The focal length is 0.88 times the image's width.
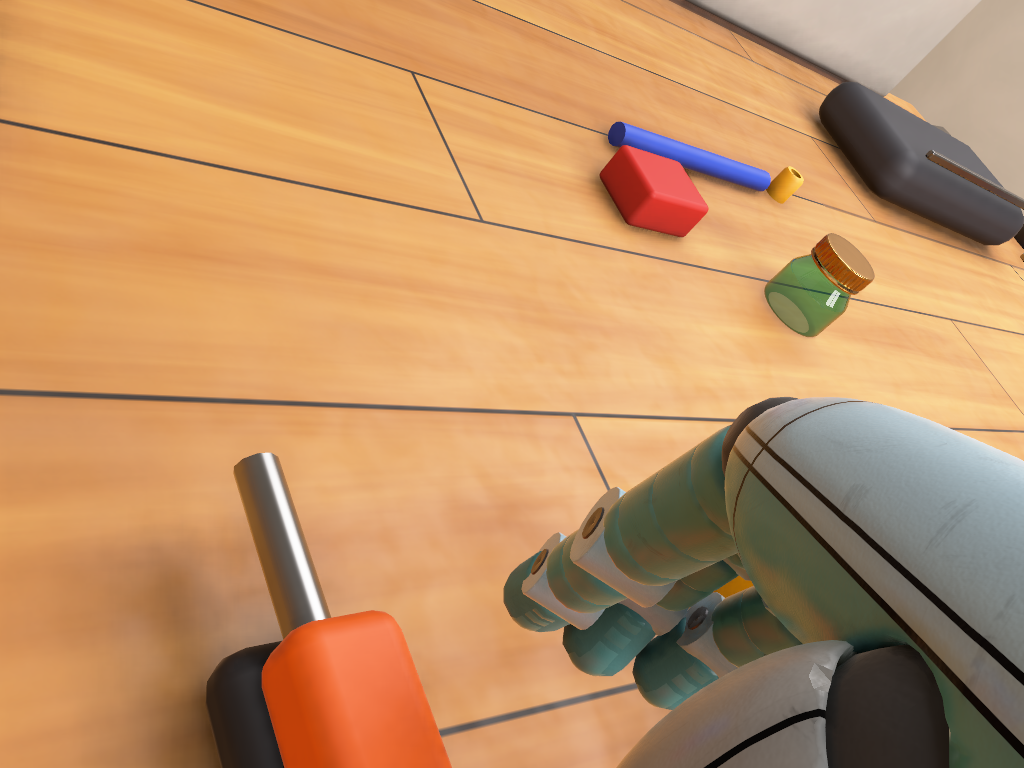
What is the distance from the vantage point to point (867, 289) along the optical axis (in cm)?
78.4

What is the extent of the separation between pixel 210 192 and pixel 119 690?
22.1 cm

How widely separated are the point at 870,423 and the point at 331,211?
350 millimetres

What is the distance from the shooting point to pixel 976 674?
74 mm

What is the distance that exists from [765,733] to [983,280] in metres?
1.076

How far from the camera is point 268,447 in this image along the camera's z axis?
0.324 metres

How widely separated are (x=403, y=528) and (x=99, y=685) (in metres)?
0.119

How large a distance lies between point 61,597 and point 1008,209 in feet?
3.633

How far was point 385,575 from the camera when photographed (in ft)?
1.042

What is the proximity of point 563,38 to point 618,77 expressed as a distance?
0.057 m

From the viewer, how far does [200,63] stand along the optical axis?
1.457 ft

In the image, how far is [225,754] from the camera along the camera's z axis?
0.238 m

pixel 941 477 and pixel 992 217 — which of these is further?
pixel 992 217

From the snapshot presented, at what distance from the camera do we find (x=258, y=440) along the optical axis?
323 mm

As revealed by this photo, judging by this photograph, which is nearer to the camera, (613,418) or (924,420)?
(924,420)

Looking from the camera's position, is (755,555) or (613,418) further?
(613,418)

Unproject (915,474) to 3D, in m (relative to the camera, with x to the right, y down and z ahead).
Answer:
(0.044, 0.010, 0.099)

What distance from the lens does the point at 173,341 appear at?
32.9cm

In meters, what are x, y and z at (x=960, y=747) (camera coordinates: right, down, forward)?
(0.036, 0.029, 0.072)

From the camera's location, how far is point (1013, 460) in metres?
0.102

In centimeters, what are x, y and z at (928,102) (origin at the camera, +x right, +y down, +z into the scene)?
(106.0, -71.6, 230.4)

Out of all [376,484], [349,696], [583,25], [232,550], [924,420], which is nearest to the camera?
[924,420]

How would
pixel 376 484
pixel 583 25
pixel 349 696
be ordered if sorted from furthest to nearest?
1. pixel 583 25
2. pixel 376 484
3. pixel 349 696
